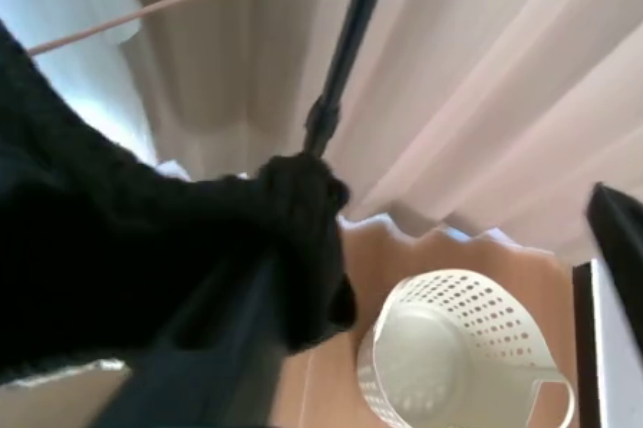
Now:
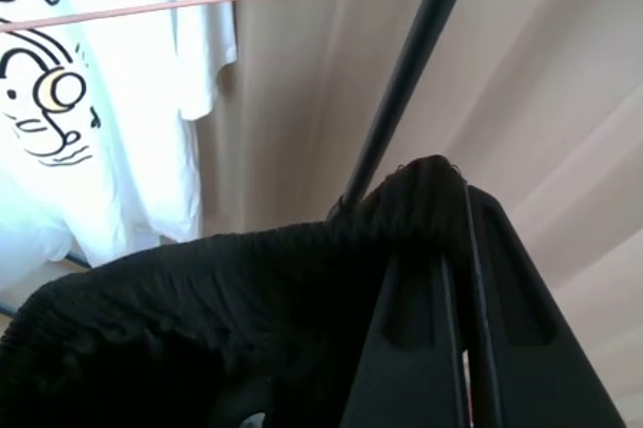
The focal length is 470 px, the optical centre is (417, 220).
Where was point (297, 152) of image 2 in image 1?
[230, 57]
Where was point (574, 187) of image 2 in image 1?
[523, 40]
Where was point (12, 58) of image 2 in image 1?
out of view
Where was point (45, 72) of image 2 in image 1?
out of view
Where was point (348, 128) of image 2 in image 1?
[281, 22]
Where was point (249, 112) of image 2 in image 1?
[170, 27]
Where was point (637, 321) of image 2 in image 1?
[589, 152]
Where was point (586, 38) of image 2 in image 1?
out of view
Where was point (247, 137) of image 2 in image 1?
[175, 54]
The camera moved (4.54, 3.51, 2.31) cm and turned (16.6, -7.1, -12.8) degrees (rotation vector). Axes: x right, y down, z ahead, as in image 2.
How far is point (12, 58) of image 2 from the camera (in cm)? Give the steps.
In image 1: out of view, so can't triangulate
Depth by eye: about 45.7 cm
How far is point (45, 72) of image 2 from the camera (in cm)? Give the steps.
In image 1: out of view, so can't triangulate
Depth by eye: about 48.4 cm
